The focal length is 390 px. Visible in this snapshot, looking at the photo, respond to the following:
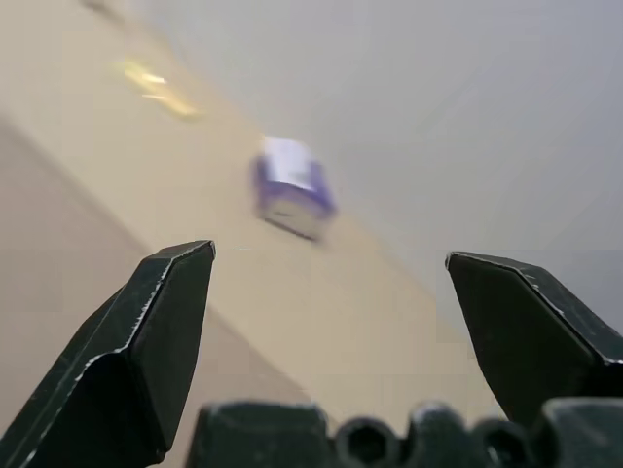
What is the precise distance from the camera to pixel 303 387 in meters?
0.346

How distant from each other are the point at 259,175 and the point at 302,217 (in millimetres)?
87

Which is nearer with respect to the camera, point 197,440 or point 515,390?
point 197,440

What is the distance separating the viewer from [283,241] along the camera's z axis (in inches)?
19.97

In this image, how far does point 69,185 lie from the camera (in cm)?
32.8

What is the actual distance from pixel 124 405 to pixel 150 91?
0.573 metres

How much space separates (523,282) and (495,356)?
0.019 m

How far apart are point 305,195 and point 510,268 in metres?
0.433

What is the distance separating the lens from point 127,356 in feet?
0.186

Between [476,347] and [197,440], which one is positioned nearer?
[197,440]

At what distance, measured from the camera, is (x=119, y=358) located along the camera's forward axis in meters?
0.056

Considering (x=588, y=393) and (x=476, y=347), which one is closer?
(x=588, y=393)

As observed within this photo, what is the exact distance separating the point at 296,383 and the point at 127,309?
0.309m

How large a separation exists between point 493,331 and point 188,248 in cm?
6.9

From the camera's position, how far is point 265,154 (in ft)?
1.785

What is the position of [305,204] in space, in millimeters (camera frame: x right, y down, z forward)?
(-2, -35, 511)

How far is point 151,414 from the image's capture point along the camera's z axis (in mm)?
63

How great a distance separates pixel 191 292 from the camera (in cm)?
8.3

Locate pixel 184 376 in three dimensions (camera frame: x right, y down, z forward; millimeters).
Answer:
(-24, 29, 76)

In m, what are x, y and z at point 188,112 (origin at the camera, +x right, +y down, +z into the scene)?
(-0.179, -0.179, 0.582)

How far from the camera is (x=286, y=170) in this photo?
20.34 inches
